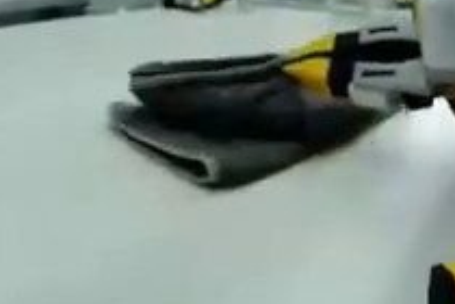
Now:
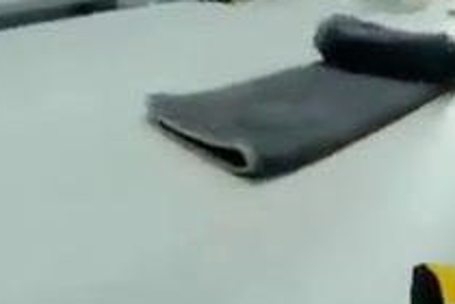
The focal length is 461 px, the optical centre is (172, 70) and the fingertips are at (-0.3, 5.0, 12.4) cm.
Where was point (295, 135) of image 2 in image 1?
[257, 147]
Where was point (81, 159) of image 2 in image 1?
[46, 165]
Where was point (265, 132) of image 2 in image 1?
[227, 144]
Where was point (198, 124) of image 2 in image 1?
[161, 134]
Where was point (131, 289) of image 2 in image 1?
[96, 295]
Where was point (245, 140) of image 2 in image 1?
[208, 150]
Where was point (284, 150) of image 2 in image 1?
[245, 162]
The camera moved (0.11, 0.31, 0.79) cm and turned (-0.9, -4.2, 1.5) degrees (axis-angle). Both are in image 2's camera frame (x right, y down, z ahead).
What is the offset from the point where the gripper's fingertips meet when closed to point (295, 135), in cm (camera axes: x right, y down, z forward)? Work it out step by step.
In image 1: (257, 147)
Lens distortion: small
With the camera's turn undone = (257, 147) rotated by (0.9, 4.2, -1.5) degrees = (294, 138)
Disparity in y = 138 - 135 = 3 px, too small to triangulate
Depth by eye ~ 33.7 cm
Right of the camera ~ 9.3 cm
Down from the camera ~ 4.9 cm
From the fingertips = (right, down, depth) - fingertips = (9.3, 4.9, 33.7) - (-0.3, 5.0, 12.4) = (9.6, -0.1, 21.3) cm
If I closed now, would that point be between the fingertips? no
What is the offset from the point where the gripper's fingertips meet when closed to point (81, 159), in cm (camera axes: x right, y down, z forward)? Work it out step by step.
In image 1: (46, 165)
Lens distortion: small
With the camera's turn undone = (46, 165) rotated by (0.9, 4.2, -1.5) degrees = (84, 159)
Disparity in x = 84 - 81 = 3 px, too small to triangulate
Depth by eye ~ 34.7 cm
Right of the camera ~ -7.1 cm
Down from the camera ~ 6.9 cm
From the fingertips = (right, down, depth) - fingertips = (-7.1, 6.9, 34.7) - (-0.3, 5.0, 12.4) = (-6.8, 1.9, 22.3) cm
If I closed now, would that point be between the fingertips? no
